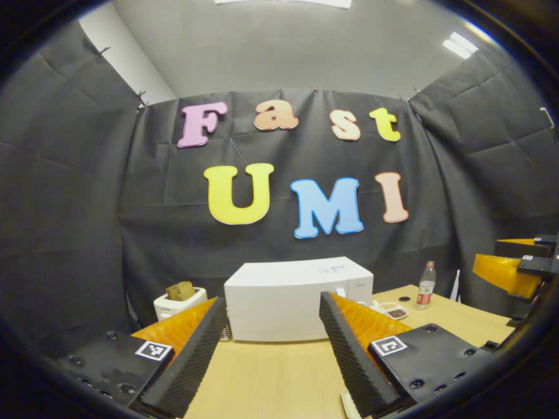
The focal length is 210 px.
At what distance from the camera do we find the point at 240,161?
103.2cm

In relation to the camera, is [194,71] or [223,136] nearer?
[223,136]

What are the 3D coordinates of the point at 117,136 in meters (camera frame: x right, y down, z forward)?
(-0.938, -0.483, 0.838)

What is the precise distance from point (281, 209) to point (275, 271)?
0.409 m

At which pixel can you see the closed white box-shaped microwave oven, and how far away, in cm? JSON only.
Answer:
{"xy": [289, 300], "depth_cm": 53.1}

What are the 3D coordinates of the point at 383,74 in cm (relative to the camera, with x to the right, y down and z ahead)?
(140.2, -199.1, 185.6)

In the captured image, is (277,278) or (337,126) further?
(337,126)

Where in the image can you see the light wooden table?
(268, 381)

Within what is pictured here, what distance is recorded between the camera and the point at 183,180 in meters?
0.966

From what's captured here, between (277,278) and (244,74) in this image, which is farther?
(244,74)

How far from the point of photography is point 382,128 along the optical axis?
113.6cm

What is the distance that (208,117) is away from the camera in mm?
1081

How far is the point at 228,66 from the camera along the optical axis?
6.406 ft

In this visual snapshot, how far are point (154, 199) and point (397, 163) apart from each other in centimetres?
141.5

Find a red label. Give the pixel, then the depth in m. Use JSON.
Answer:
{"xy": [424, 298], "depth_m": 0.576}

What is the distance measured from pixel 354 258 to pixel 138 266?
111.8cm

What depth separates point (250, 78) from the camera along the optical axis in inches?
87.64

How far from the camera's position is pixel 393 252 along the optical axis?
3.169 feet

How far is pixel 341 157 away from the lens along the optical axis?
1068 millimetres

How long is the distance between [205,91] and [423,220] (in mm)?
3156
